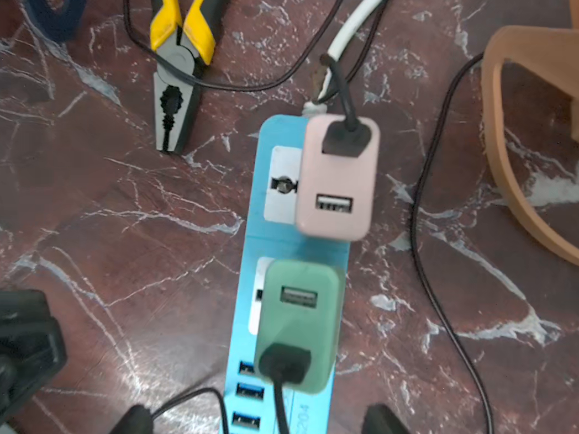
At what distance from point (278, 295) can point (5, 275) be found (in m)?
0.184

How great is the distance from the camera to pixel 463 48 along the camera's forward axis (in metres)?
0.208

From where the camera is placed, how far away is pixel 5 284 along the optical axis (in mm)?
208

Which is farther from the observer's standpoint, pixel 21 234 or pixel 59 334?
pixel 21 234

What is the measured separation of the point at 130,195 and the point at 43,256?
0.205 ft

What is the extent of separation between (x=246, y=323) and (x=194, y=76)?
12.4 cm

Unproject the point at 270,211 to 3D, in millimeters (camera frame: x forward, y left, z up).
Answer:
(175, 10, 3)

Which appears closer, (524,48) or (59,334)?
(59,334)

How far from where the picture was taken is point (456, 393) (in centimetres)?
19.9

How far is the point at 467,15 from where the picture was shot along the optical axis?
0.209 meters

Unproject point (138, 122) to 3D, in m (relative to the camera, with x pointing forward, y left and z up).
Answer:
(0.210, 0.089, 0.052)

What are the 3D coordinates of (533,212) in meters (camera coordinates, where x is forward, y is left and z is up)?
(0.191, -0.117, 0.002)

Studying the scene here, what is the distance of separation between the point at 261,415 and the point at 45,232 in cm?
15.7

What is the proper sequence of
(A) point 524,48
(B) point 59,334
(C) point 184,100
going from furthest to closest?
1. (C) point 184,100
2. (A) point 524,48
3. (B) point 59,334

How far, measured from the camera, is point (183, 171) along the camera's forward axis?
0.208 m

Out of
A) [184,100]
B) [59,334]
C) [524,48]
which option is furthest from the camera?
[184,100]

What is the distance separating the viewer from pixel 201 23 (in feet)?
0.638

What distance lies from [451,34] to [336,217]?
0.141m

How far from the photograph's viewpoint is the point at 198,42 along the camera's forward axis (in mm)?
194

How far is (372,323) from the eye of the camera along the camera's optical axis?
20.2 cm

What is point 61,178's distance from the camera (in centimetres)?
21.0

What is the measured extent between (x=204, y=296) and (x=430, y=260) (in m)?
0.123

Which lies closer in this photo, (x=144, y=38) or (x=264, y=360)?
(x=264, y=360)
